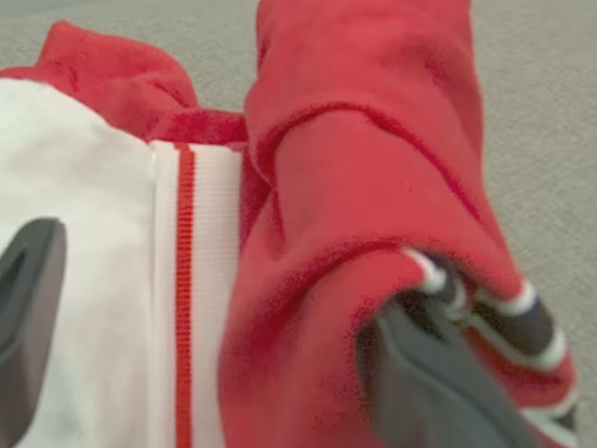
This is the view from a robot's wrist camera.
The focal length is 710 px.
From where the picture was taken, the surface at (142,28) is about 413 millimetres away.
Along the optical axis, the surface at (541,129) lies beyond the surface at (443,314) by 272 millimetres.
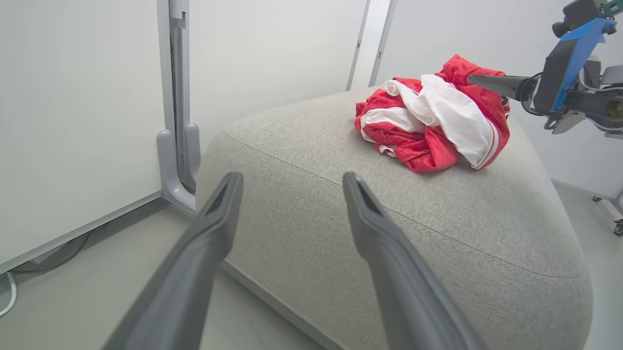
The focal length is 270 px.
From where the picture was taken, the surface at (539,63) is about 1011 millimetres away.
Along the optical axis, the surface at (586,190) lies beyond the surface at (236,316) by 664 millimetres.
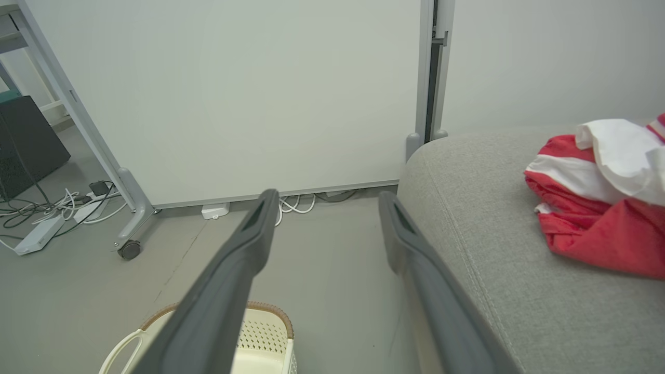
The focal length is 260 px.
From where the picture was taken, the surface at (244,64) is about 655 millimetres away.
Along the optical axis, the surface at (268,19) lies beyond the surface at (217,297) by 532 millimetres.
